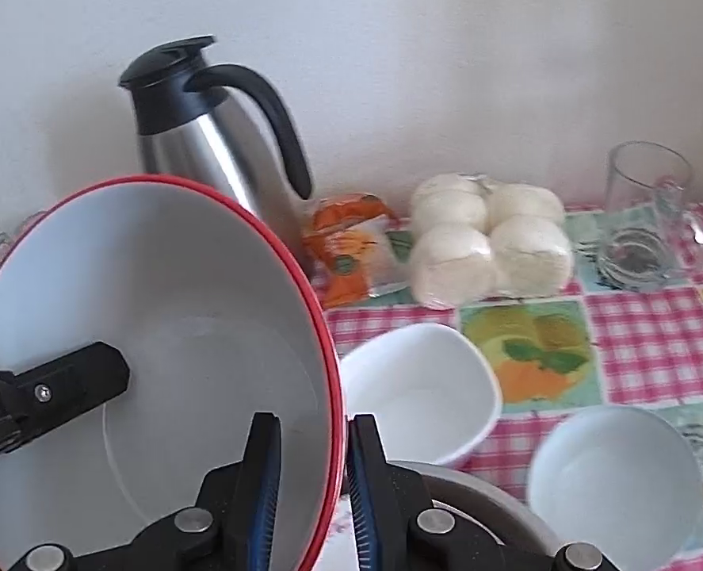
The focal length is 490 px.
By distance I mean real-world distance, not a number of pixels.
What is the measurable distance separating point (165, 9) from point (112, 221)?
1.509 feet

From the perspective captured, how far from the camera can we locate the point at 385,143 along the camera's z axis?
538mm

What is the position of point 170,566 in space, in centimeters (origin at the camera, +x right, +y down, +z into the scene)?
(-2.6, 4.2, 6.0)

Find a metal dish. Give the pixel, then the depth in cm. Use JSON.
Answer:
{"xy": [490, 502], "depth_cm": 24.6}

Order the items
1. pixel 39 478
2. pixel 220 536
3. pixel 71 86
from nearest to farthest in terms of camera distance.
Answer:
pixel 220 536, pixel 39 478, pixel 71 86

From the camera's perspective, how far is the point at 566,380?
1.170 feet

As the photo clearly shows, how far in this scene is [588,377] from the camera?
0.353 meters

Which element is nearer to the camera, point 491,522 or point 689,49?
point 491,522

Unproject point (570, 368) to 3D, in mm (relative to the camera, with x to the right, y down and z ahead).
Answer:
(178, 65, 363)

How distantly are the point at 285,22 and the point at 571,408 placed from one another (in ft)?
1.471

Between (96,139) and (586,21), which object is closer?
(586,21)

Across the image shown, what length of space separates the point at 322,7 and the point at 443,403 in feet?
1.285

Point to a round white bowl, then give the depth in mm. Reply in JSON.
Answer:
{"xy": [616, 487], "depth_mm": 260}

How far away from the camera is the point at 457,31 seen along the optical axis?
0.438 metres

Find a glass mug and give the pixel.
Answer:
(645, 216)

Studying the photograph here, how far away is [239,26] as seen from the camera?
0.458 m

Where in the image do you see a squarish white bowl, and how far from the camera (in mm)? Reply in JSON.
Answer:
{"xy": [416, 391], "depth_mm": 380}

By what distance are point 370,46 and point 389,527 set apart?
483 millimetres

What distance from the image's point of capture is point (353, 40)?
46.0cm

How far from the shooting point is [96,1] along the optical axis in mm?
437

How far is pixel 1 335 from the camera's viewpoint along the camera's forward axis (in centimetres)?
11.4
